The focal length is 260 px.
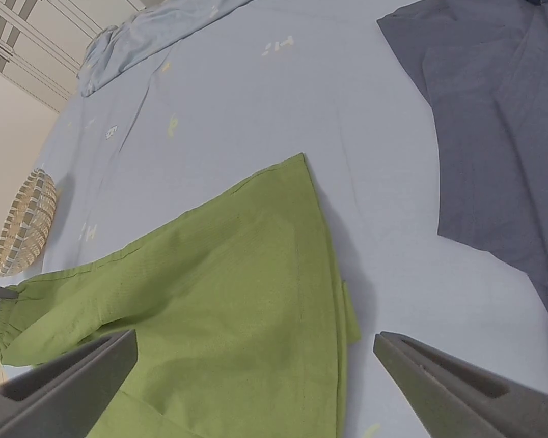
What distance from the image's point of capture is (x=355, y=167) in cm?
21.7

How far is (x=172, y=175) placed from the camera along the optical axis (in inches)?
12.73

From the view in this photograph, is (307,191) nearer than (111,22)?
Yes

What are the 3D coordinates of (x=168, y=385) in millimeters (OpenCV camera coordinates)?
(-84, 138, 185)

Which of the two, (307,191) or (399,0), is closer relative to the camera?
(307,191)

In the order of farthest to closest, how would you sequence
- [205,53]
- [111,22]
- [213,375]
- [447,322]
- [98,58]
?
[111,22] > [98,58] > [205,53] > [213,375] > [447,322]

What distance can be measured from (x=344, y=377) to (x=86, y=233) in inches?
17.12

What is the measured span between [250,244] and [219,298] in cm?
4.8

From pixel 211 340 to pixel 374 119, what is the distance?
228 millimetres

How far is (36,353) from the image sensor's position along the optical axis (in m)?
0.214

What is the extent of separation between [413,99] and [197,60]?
0.400m

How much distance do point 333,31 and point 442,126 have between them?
212mm

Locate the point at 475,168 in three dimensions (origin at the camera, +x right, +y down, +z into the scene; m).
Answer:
(0.146, -0.035, 0.163)

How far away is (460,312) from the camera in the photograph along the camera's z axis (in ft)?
0.475

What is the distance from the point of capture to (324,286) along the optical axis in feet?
0.570

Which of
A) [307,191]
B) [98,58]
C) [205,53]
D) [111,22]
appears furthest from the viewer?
[111,22]

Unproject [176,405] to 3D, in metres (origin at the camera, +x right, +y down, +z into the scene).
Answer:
(-0.078, 0.157, 0.184)

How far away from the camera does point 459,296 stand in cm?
14.9

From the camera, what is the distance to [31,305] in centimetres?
29.4

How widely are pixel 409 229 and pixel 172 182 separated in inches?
10.67

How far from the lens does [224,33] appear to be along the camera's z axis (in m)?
0.435

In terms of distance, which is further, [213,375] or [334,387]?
[213,375]

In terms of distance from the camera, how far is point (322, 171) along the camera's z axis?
9.01 inches
